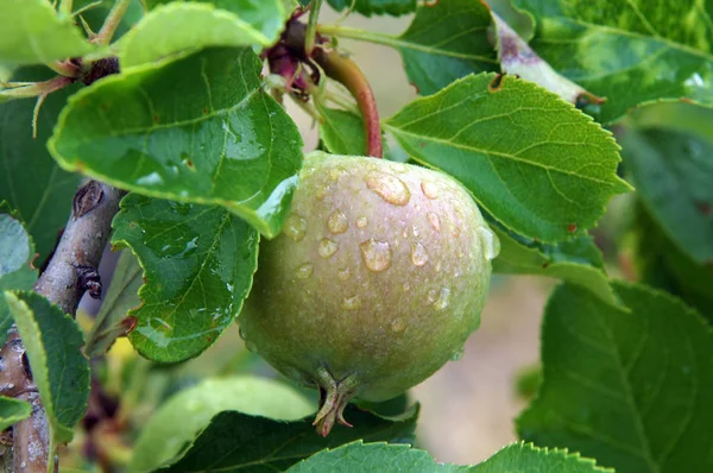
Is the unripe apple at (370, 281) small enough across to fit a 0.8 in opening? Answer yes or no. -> No
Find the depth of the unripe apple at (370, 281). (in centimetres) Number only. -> 20.6
